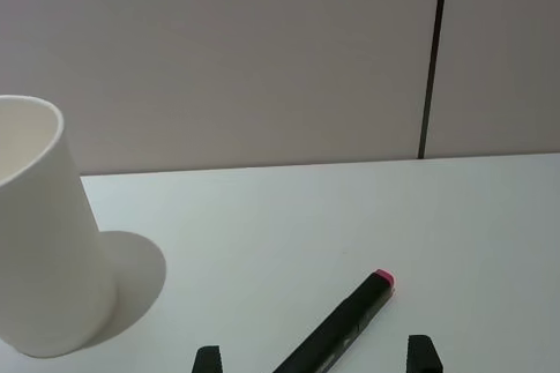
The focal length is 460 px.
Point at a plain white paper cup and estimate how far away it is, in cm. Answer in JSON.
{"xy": [22, 263], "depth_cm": 19.6}
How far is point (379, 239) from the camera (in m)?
0.299
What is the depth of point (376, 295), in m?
0.249
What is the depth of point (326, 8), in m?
0.278
